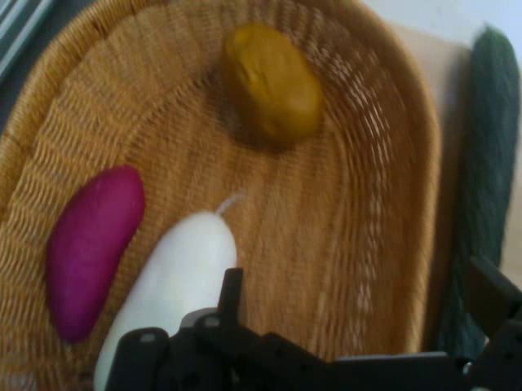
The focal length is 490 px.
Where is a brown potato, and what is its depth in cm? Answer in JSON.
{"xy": [272, 81], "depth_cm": 33.5}
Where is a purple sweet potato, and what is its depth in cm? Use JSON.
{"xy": [90, 244], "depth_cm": 30.6}
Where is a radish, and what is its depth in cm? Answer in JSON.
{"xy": [175, 277], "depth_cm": 28.8}
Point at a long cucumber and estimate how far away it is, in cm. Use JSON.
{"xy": [490, 147], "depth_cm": 33.8}
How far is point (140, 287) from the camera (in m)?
0.294
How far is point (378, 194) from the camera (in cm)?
34.2
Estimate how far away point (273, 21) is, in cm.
37.9
